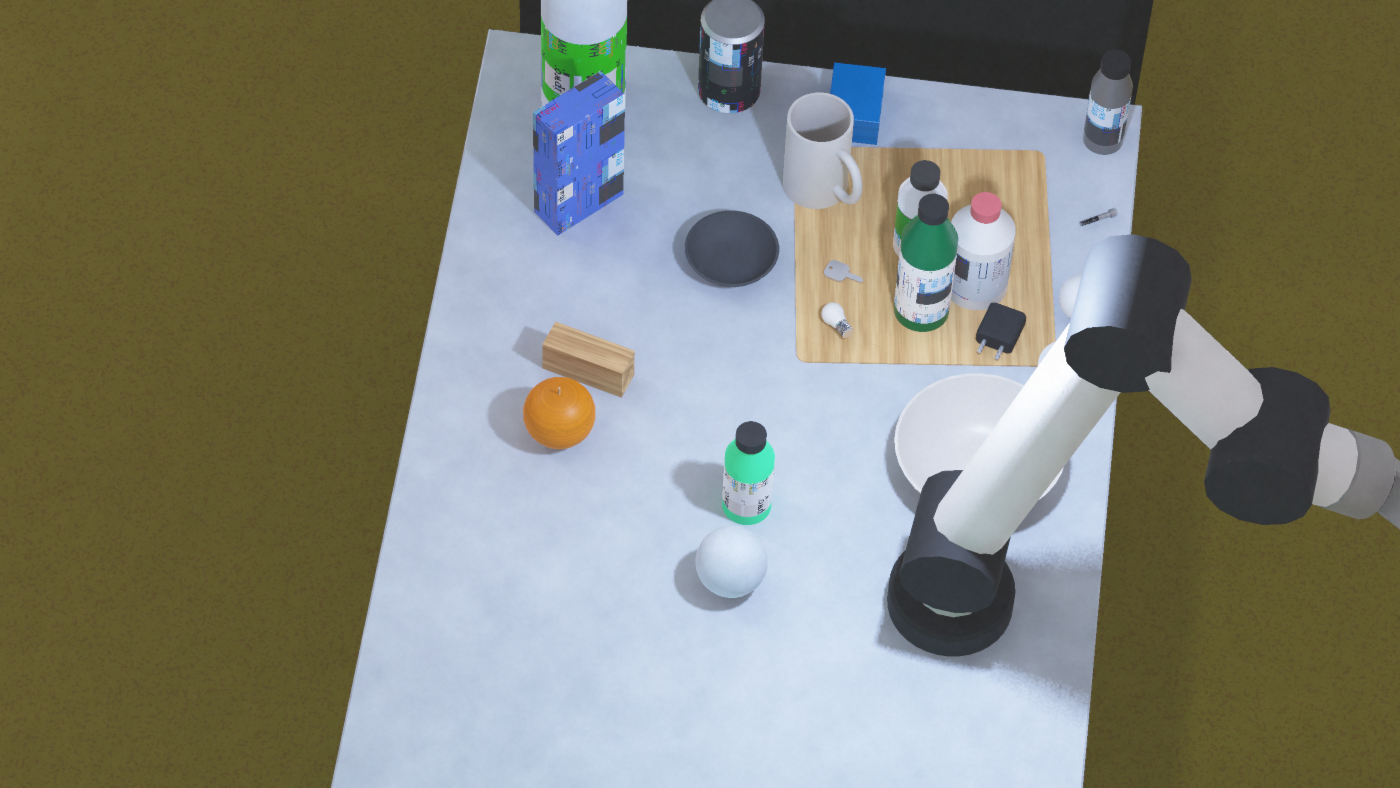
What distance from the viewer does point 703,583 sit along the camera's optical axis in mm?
3936

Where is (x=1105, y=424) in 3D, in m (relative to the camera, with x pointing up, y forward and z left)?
(-0.030, 4.088, -0.405)

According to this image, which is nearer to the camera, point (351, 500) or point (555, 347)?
point (555, 347)

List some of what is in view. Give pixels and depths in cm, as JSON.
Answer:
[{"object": "block", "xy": [588, 359], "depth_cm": 406.5}, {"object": "can", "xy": [730, 55], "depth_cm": 421.9}]

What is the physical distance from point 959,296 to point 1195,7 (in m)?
1.231

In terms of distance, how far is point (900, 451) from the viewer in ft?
13.150

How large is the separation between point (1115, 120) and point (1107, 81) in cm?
5.6

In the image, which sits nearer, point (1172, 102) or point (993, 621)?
point (993, 621)

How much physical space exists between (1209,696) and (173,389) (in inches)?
50.22

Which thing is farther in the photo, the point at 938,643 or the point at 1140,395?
the point at 1140,395

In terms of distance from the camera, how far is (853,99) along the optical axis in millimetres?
4269

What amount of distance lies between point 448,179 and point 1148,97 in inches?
35.09

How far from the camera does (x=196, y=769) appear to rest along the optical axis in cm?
457.8

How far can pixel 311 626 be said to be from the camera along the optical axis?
4.689 meters

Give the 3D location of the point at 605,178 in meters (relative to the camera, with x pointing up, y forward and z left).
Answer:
(0.221, 4.190, 0.097)

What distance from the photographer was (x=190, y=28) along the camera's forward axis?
17.034 feet

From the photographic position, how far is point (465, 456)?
404.6cm

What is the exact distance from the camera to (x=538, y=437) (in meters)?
4.020
